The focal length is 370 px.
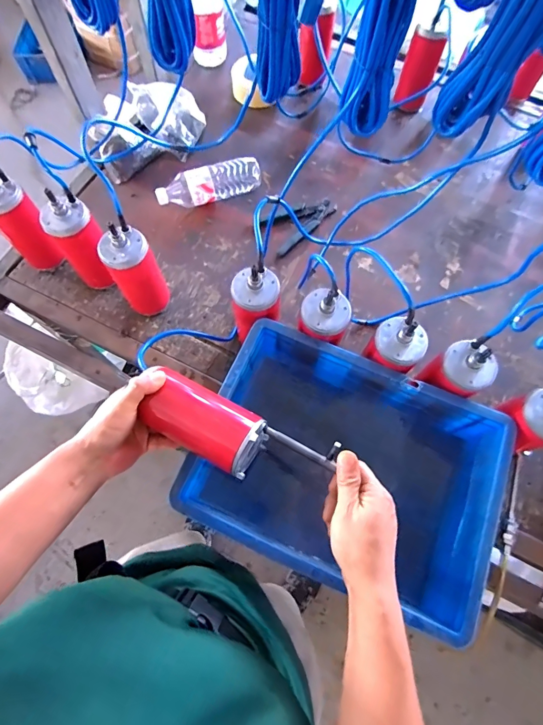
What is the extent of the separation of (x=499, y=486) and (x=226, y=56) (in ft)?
3.71

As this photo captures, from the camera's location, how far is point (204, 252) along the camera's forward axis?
786 millimetres

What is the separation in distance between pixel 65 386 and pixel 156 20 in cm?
111.0

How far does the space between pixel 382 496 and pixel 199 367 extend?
415 mm

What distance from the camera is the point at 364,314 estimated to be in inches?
29.12

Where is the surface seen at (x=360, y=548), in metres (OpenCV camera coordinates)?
(0.089, 0.185, 0.372)

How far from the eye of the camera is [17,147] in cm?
60.9

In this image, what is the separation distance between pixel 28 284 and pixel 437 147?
3.107 feet

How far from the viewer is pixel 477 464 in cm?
55.4

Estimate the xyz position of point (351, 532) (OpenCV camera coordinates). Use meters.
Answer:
(0.082, 0.173, 0.382)

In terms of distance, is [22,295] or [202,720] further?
[22,295]

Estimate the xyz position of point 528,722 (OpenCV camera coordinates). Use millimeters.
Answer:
(778, 1088, 1132)

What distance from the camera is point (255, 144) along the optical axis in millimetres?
878

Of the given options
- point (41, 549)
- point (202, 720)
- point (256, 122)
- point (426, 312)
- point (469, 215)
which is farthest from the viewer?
point (256, 122)

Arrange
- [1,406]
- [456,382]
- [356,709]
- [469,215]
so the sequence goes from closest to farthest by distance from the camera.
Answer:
[356,709], [456,382], [469,215], [1,406]

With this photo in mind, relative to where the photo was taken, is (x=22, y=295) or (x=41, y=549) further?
(x=22, y=295)

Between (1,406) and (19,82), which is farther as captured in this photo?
(19,82)

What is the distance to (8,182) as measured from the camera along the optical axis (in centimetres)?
61.6

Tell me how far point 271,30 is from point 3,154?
45.6 centimetres

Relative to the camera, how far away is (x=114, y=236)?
1.858ft

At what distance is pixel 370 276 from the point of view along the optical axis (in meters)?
0.78

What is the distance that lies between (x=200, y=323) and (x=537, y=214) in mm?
777

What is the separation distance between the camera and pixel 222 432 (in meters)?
0.54
